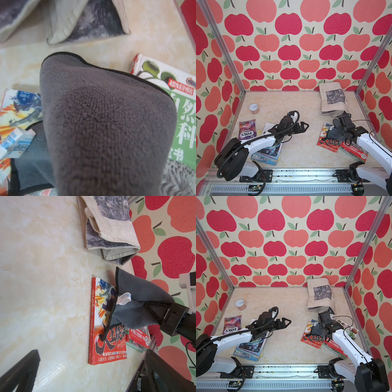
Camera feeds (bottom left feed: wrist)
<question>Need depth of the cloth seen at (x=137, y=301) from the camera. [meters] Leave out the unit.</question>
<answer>0.329</answer>
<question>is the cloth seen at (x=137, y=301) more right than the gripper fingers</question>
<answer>Yes</answer>
